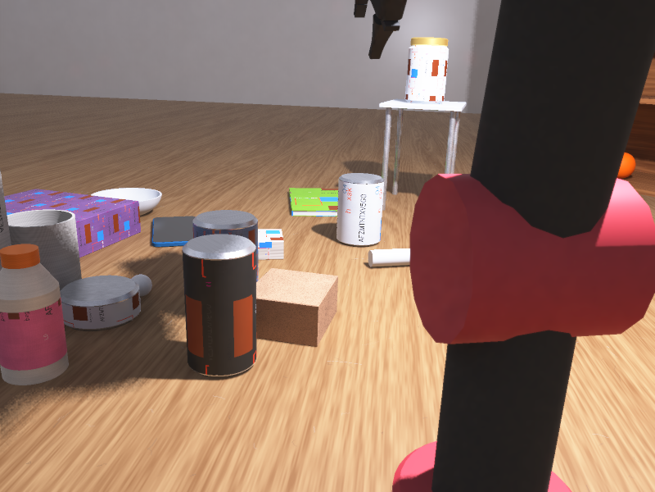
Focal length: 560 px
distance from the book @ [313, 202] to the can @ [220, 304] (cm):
68
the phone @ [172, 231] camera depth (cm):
93
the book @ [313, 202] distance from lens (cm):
116
